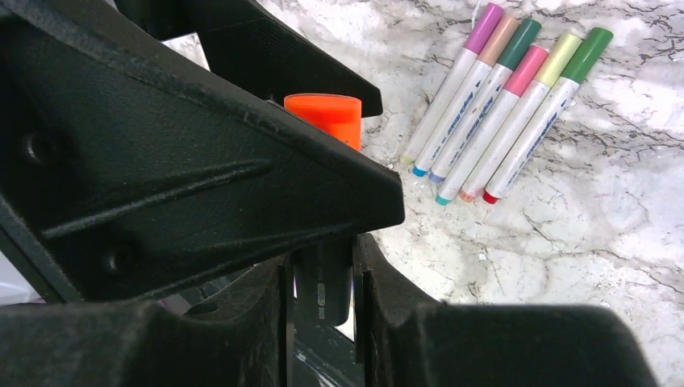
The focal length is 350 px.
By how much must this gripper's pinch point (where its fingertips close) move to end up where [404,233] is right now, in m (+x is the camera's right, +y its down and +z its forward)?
(0.058, 0.014, 0.151)

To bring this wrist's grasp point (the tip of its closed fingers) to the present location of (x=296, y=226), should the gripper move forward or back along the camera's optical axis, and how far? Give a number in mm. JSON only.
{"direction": "back", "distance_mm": 59}

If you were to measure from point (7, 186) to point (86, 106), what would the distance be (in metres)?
0.021

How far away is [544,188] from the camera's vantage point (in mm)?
239

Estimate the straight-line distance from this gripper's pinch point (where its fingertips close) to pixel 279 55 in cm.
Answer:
8.4

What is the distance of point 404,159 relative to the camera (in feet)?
0.900

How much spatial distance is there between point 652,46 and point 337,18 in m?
0.213

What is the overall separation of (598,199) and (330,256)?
20.3cm

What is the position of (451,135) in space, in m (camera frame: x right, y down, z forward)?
(0.079, -0.045, 0.257)

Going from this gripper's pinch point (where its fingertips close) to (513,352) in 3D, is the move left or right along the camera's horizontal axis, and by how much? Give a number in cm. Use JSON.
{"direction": "right", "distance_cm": 2.2}

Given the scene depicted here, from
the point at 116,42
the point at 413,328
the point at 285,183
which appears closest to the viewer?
the point at 413,328

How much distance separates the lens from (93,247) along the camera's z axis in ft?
0.265

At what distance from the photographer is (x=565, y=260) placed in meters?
0.242

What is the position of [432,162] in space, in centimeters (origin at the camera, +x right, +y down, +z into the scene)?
(6.7, -2.6, 26.7)

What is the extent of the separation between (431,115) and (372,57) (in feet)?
0.237

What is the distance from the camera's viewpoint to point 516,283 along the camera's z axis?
0.262 metres

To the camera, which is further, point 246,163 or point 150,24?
point 150,24

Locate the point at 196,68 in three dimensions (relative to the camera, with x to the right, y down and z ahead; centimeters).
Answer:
(-3.1, -2.6, 7.2)

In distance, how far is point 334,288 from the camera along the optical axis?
11.7 cm

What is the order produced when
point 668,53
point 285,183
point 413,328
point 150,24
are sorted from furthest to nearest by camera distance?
point 668,53
point 150,24
point 285,183
point 413,328

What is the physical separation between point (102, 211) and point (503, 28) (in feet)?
0.788

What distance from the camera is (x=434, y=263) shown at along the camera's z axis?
292 mm

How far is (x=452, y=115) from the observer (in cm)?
24.9

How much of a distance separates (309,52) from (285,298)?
0.374 ft

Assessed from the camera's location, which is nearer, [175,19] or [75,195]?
[75,195]

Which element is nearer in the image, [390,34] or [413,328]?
[413,328]

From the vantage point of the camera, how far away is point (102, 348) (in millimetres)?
31
